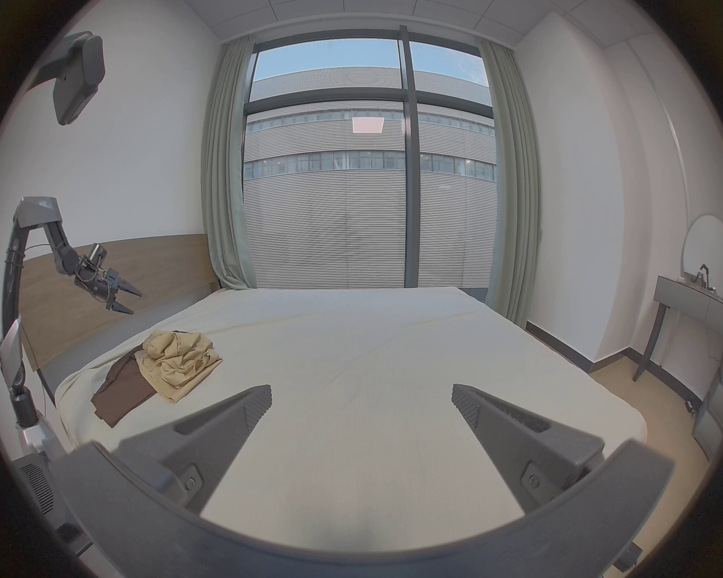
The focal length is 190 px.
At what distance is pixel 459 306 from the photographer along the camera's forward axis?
1052mm

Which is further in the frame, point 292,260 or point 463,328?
point 292,260

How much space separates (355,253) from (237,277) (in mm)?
982

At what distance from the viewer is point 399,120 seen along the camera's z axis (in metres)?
1.28

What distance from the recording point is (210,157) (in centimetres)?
109.6

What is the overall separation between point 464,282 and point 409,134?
126.7cm

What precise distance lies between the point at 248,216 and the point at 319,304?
3.375 ft

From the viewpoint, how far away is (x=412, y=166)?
1285 mm

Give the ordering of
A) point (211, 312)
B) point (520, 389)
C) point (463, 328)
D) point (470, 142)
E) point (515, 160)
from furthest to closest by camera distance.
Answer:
point (470, 142) → point (515, 160) → point (211, 312) → point (463, 328) → point (520, 389)

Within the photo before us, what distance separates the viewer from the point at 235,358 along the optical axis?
58.9 cm

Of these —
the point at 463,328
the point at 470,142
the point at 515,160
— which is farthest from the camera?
the point at 470,142

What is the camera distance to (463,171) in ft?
4.26

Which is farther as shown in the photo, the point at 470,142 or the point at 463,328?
the point at 470,142

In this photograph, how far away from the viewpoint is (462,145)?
1.25 metres

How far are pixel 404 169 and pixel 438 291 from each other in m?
1.00

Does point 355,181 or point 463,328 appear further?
point 355,181

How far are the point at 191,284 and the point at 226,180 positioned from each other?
2.666 ft

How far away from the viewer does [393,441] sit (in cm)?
33.1

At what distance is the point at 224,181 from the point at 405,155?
143.0 cm

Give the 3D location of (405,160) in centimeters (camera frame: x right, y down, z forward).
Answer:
(36.6, -104.3, 137.7)

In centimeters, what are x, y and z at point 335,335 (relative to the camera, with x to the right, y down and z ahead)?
(-9.9, 18.4, 77.4)

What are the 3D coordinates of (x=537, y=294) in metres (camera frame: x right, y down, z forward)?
(1.513, 0.038, 1.305)

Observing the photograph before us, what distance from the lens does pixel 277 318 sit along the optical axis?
35.95 inches
